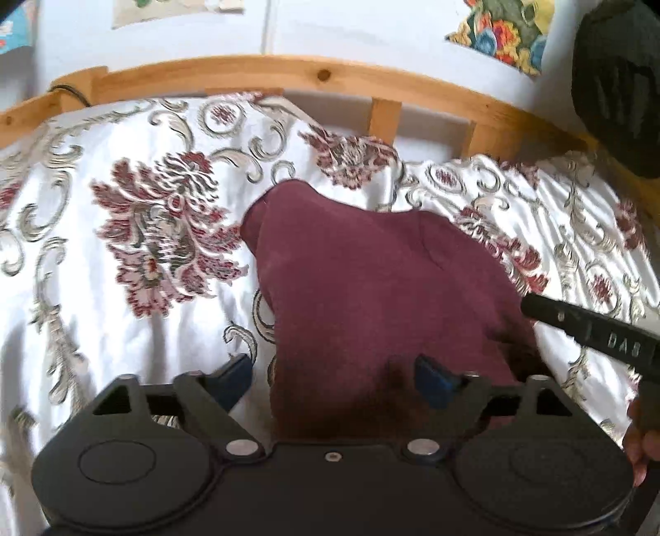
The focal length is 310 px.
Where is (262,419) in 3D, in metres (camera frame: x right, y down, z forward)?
(-0.047, 0.091, 0.190)

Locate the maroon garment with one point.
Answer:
(371, 289)

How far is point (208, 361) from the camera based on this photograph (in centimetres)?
21.0

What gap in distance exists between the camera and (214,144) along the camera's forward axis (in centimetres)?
31.7

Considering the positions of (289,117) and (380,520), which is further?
(289,117)

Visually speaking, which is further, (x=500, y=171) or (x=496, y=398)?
(x=500, y=171)

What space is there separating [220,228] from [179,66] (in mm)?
306

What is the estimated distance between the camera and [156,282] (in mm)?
220

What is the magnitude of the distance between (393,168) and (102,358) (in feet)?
1.31

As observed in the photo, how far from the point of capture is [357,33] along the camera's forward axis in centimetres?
38.5

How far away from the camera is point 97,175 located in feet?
0.68

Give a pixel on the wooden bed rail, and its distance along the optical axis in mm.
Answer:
(288, 73), 375 mm

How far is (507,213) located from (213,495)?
1.464 feet

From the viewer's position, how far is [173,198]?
26.1 centimetres

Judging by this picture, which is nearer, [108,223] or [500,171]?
[108,223]

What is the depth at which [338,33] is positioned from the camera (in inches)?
15.11

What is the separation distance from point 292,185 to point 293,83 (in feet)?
0.79

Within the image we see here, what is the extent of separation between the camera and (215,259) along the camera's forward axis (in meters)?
0.27

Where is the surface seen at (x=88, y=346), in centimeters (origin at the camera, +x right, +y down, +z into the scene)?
(-16.8, 4.3, 16.0)
